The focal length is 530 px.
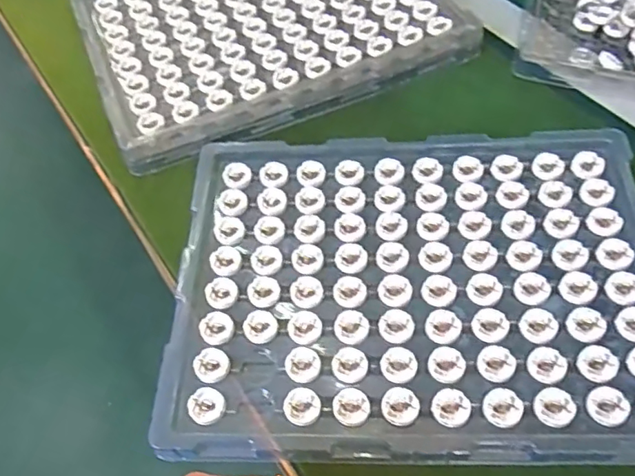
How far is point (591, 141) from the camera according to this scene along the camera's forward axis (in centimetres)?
43.0

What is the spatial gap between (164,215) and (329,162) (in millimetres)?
145

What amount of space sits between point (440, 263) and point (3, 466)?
1245mm

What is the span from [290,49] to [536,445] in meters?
0.399

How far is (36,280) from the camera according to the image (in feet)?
4.402

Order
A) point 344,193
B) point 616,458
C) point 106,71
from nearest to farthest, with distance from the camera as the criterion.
point 616,458, point 344,193, point 106,71

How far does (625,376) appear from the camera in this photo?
0.328 metres

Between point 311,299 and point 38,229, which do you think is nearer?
point 311,299

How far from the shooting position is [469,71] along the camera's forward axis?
1.694 ft

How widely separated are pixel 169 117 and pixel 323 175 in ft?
0.486

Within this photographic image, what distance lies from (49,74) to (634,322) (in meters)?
0.575

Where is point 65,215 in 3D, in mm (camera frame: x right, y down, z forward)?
(-662, -54, 1408)

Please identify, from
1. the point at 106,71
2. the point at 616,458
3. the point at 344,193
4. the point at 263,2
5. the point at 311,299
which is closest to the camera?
the point at 616,458

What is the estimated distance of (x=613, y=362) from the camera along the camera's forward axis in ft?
1.088

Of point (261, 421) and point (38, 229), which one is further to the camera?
point (38, 229)

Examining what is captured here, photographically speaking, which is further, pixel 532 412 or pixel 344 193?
pixel 344 193

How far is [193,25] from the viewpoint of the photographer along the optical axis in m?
0.548

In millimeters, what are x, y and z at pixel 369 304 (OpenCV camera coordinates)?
(37, 48, 370)

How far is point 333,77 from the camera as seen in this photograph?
499 millimetres

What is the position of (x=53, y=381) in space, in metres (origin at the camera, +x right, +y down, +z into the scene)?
(-0.652, 0.358, 1.285)

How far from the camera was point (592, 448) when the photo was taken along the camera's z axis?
0.302 metres

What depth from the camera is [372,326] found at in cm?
35.9

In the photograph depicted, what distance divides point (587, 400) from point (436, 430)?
97 mm
